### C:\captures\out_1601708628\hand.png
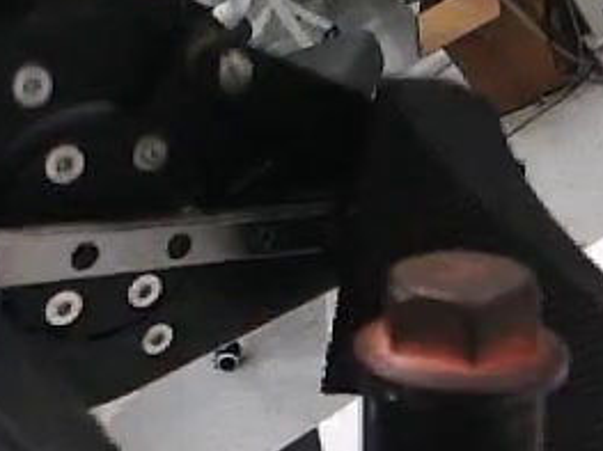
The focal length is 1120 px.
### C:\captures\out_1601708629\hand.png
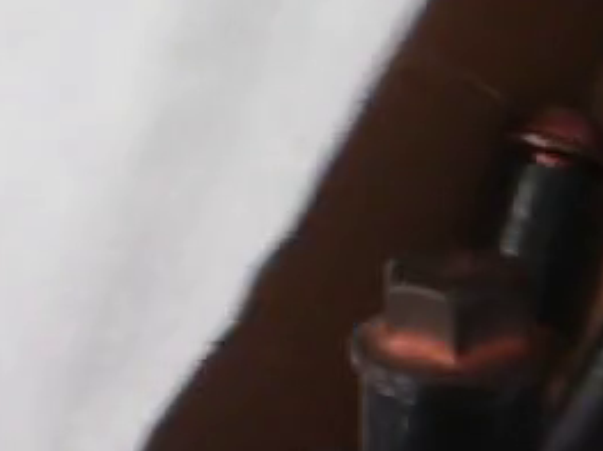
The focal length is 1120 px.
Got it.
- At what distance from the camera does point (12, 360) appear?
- It's roughly 32.8 centimeters from the lens.
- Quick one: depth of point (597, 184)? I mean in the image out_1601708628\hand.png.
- Its depth is about 211.4 centimeters.
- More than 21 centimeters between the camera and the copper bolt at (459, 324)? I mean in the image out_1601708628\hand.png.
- No
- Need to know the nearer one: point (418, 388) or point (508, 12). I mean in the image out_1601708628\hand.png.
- Point (418, 388) is the nearer one.
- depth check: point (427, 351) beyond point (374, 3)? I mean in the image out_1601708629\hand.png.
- No
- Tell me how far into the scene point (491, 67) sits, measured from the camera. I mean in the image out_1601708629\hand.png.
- Estimated at 19.6 centimeters.
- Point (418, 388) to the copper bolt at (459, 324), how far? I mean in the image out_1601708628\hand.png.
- Just about 0.6 centimeters.
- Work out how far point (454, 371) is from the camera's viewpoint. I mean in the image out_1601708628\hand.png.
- Maybe 9.2 centimeters.
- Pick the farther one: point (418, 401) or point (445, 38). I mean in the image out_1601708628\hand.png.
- point (445, 38)
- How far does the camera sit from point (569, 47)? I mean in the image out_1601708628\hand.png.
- About 244.2 centimeters.
